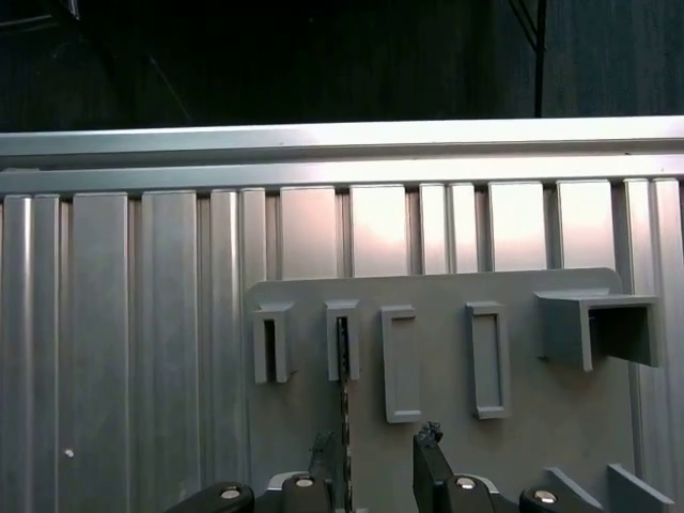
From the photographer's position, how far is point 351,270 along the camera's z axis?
0.240 meters

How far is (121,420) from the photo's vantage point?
0.766 ft

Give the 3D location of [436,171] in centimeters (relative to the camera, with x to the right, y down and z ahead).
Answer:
(5.5, -5.2, 24.1)

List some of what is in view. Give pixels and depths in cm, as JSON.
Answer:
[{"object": "ram", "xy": [344, 390], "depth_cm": 22.4}]

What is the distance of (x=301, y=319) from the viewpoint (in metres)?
0.231

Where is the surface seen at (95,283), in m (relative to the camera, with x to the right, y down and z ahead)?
(-0.138, 0.012, 0.237)

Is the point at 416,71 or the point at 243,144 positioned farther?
the point at 416,71

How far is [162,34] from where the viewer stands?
1.054 meters

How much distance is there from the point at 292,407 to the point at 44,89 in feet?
3.961

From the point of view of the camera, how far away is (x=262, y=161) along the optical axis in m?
0.245

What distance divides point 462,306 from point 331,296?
71mm

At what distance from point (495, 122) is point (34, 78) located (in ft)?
4.076

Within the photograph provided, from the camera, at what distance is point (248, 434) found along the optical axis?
9.21 inches

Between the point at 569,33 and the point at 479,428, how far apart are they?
118.9 cm

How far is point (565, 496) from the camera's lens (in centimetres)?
10.5

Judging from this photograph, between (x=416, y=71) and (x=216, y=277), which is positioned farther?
(x=416, y=71)

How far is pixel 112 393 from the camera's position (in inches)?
9.21

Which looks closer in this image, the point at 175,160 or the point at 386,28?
the point at 175,160
